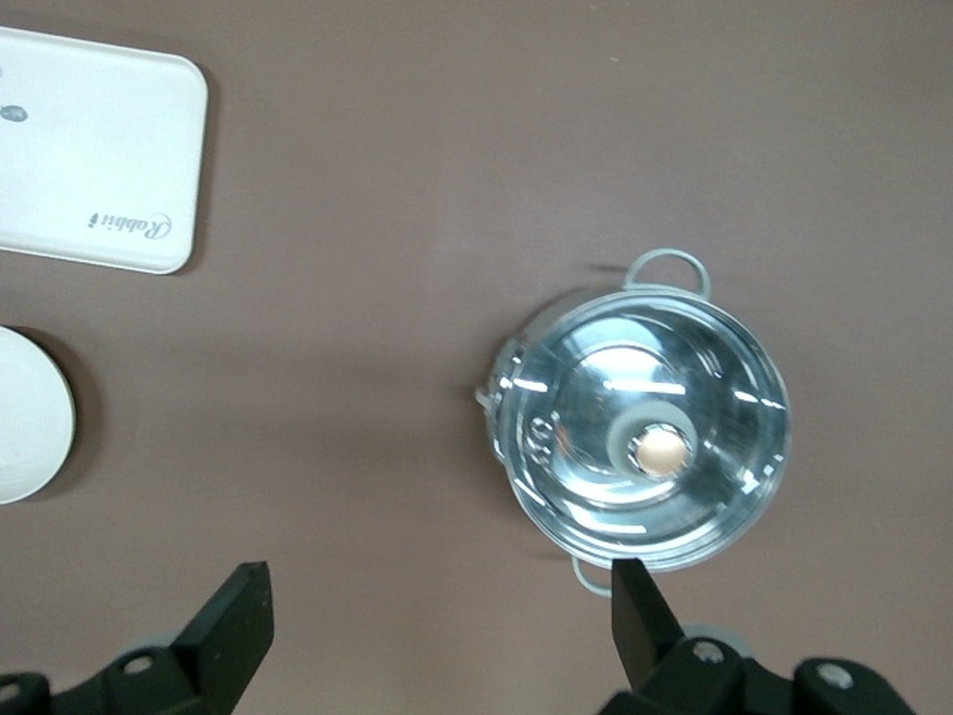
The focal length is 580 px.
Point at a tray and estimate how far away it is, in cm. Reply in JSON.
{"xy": [88, 148], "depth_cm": 59.5}
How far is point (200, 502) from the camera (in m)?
0.637
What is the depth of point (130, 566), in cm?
64.8
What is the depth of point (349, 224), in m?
0.599
